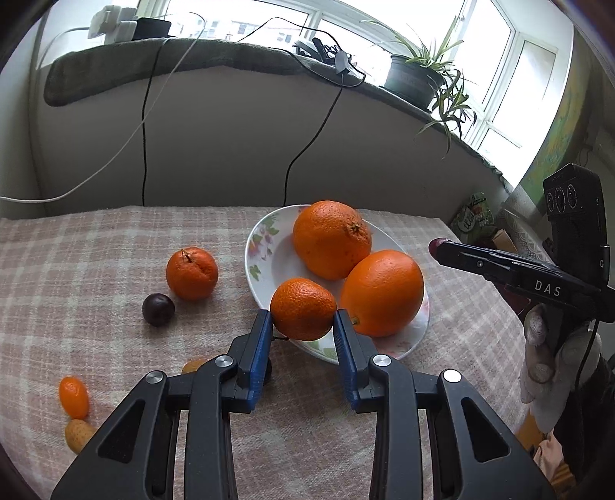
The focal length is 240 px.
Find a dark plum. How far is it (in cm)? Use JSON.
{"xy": [158, 309], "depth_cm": 13.9}
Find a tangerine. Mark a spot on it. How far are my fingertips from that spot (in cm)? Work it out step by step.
Where the fingertips would meet: at (302, 317), depth ≈ 13.1 cm
Tangerine: at (303, 309), depth ≈ 11.4 cm
Ahead = object depth - fingertip depth = 11.4 - 13.1 = -1.7 cm
Right of the fingertips ≈ 0.0 cm
Down from the fingertips ≈ -0.9 cm
Straight-line distance = √(ahead² + right² + down²) = √((-1.7)² + 0.0² + (-0.9)²) = 1.9 cm
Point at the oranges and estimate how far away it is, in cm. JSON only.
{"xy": [331, 239], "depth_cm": 19.0}
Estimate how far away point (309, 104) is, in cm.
32.5
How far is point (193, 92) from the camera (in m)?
0.246
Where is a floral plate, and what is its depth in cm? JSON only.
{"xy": [261, 246], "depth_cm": 19.8}
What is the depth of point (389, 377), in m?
0.069
